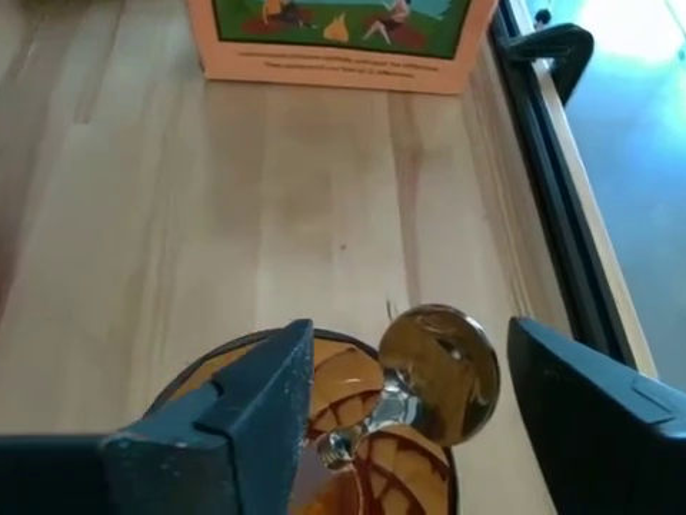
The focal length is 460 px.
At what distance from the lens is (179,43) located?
373 millimetres

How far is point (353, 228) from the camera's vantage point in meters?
0.29

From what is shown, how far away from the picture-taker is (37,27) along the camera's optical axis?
0.37 m

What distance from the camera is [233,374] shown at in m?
0.08

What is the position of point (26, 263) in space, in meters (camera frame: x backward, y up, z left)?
(-0.273, -0.004, 0.180)

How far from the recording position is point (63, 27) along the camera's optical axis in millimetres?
376

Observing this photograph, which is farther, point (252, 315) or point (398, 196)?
point (398, 196)

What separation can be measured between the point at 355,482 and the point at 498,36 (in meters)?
0.36

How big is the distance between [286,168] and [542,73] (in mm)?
216

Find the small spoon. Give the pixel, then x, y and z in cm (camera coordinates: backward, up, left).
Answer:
(435,368), at (-10.9, -2.6, -2.2)

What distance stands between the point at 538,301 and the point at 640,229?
133.4 centimetres

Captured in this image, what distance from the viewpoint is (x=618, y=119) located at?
5.171 feet

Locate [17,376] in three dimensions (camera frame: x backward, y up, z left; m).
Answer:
(-0.241, -0.060, 0.164)

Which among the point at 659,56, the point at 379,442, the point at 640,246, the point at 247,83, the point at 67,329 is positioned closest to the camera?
the point at 379,442

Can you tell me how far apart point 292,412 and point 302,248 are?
0.20 meters

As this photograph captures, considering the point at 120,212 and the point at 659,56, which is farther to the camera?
the point at 659,56

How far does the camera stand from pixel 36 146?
0.32 meters

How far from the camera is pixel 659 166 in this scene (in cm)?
147.5
